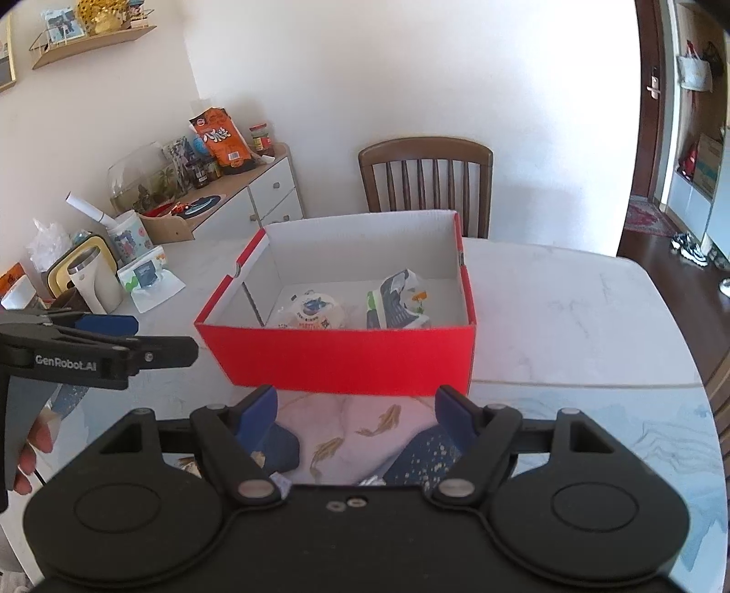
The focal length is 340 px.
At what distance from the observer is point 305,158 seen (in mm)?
1192

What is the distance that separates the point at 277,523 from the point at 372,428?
0.975ft

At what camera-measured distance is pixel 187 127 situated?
106.4 cm

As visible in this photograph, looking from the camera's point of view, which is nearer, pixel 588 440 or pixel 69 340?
pixel 588 440

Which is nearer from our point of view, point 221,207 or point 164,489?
point 164,489

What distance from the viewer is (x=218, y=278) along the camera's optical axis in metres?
0.602

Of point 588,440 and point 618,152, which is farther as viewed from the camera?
point 618,152

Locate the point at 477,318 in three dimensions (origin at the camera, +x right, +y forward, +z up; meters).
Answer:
(0.154, 0.417, -0.009)

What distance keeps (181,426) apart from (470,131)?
1160mm

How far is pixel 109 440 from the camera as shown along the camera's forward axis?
6.4 cm

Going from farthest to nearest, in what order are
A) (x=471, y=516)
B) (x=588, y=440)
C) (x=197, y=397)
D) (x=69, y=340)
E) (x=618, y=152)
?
(x=618, y=152) → (x=197, y=397) → (x=69, y=340) → (x=588, y=440) → (x=471, y=516)

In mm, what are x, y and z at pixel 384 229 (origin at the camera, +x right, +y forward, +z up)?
(36, 449, 111)

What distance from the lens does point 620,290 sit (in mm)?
402

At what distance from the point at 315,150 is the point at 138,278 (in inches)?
32.81

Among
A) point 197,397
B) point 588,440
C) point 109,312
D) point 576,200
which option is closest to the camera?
point 588,440

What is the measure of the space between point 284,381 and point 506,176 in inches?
41.06

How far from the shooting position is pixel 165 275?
0.629 meters

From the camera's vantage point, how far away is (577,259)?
1.543 feet

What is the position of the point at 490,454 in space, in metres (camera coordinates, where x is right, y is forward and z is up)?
(0.030, 0.067, -0.032)

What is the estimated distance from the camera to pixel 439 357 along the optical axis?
0.294m

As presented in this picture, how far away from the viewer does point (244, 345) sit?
1.084ft

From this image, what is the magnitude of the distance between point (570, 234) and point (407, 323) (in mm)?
1099

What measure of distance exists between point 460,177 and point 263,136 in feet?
2.343
